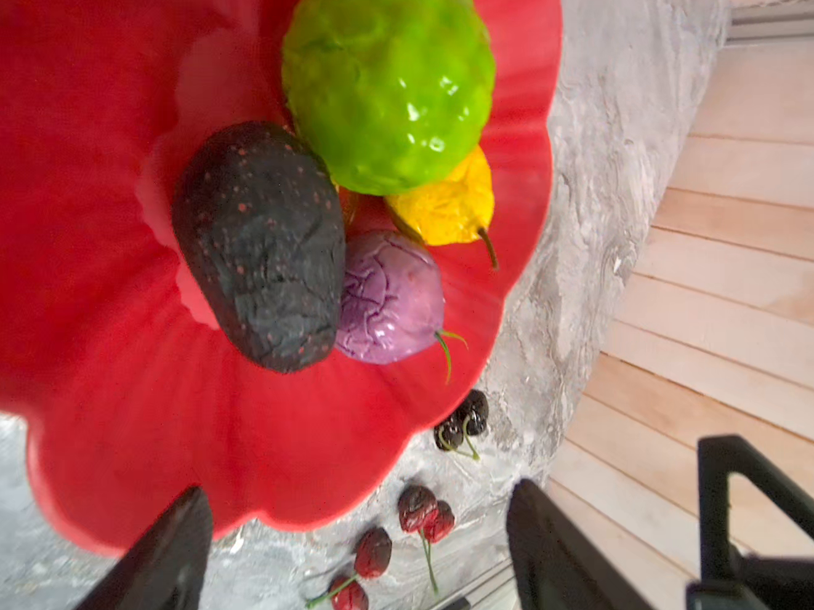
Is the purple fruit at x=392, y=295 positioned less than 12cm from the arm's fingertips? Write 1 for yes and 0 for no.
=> 1
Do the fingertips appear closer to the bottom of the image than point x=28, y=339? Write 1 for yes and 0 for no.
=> 1.
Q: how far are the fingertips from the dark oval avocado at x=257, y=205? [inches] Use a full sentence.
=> The dark oval avocado at x=257, y=205 lies roughly 3.0in from the fingertips.
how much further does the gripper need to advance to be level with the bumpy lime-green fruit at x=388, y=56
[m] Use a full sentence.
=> The forward offset of the bumpy lime-green fruit at x=388, y=56 from the gripper's fingertips along the gripper's axis is 0.072m.
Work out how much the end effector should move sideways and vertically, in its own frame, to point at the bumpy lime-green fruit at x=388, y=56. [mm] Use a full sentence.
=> To line the gripper up with the bumpy lime-green fruit at x=388, y=56 in its own frame, it should move 11mm right and 86mm up.
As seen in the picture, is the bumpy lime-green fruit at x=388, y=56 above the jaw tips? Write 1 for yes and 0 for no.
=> 1.
